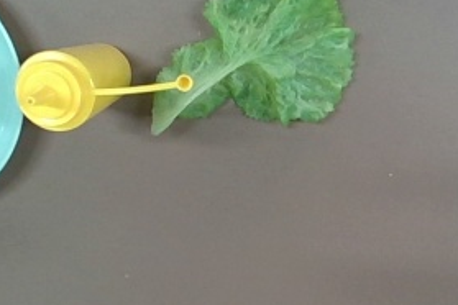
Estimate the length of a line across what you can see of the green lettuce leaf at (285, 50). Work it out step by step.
True size ≈ 14.0 cm
Edges: (172, 59), (352, 45)
Apparent size = sqrt((352 - 172)^2 + (59 - 45)^2) = 181 px
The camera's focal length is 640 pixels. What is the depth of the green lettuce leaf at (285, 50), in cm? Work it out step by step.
Distance from the camera = focal length * true size / apparent size = 640 * 14.0 / 181 = 49.5 cm
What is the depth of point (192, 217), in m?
0.543
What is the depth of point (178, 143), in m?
0.526
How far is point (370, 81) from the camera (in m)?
0.510
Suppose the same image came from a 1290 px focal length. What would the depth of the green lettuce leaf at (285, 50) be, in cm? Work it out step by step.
Distance from the camera = focal length * true size / apparent size = 1290 * 14.0 / 181 = 99.8 cm
